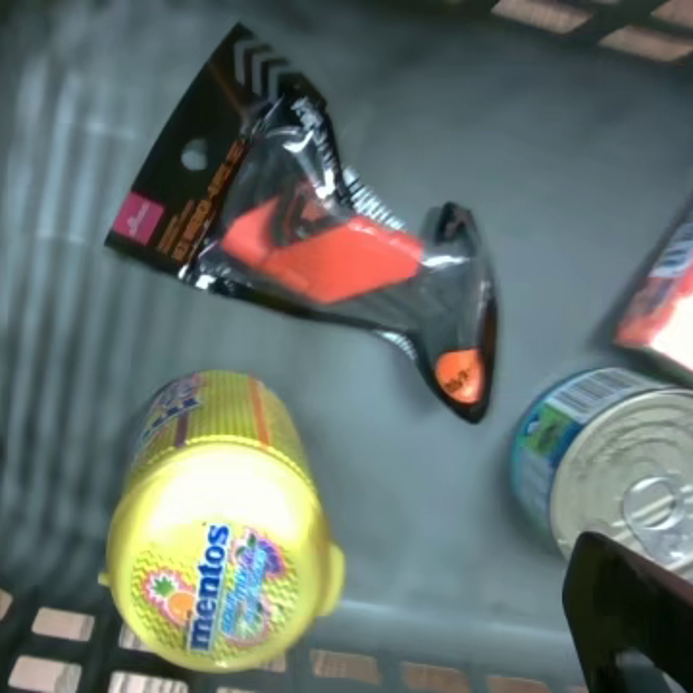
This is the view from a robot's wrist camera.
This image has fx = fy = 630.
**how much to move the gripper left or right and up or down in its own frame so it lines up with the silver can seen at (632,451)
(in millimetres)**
The sideways and vertical offset from the gripper's axis to the silver can seen at (632,451) is 130 millimetres to the right and 53 millimetres down.

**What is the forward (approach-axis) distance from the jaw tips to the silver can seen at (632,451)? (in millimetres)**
The silver can seen at (632,451) is 105 millimetres ahead.

